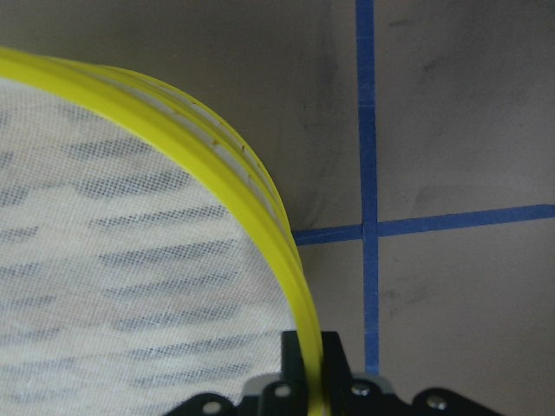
The spot at 331,52 is how far from the camera, in centimetres? Number only.
Answer:
22.1
How long would a straight line from the spot at 35,390 to the spot at 537,372 be, in centimetres? Number only.
Answer:
32.4
Length of the straight line joining the spot at 441,190 and the spot at 344,395, in centimetres? Number only.
Answer:
17.2
Looking at this photo, would you say the spot at 35,390 is nearer to the camera than the spot at 8,107?
Answer:
No
Is it the spot at 344,395 or the spot at 537,372 that's closer to the camera?
Answer:
spot at 344,395
From where this photo was taken, how far away is the spot at 236,401, in centimetres? Number only.
Answer:
17.6
From the spot at 8,107, how far is the spot at 236,401, in centimetres? Number only.
Answer:
14.6
how about the spot at 441,190, is it farther than 50 centimeters from the camera
Answer:
No
